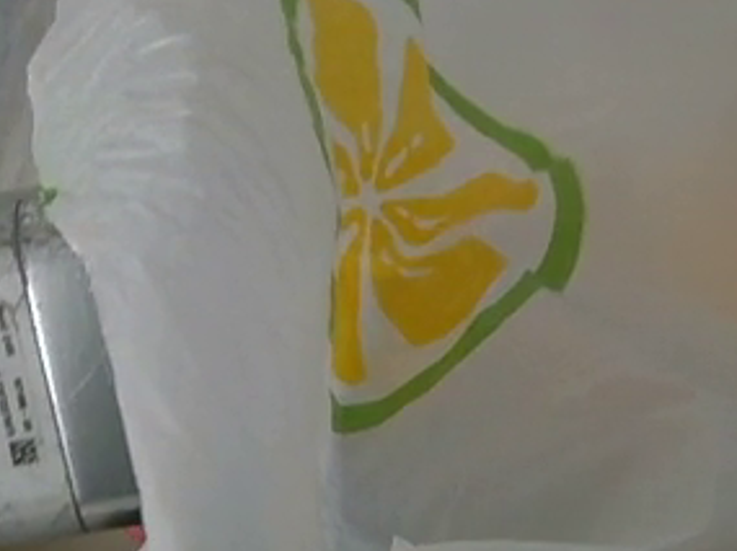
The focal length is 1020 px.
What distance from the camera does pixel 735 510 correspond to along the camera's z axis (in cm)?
20.5

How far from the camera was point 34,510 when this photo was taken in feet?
0.407

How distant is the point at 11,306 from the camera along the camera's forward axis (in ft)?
0.408

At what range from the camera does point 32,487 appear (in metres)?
0.124

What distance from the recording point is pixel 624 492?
19.9 cm

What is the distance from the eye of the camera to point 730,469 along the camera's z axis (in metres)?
0.207
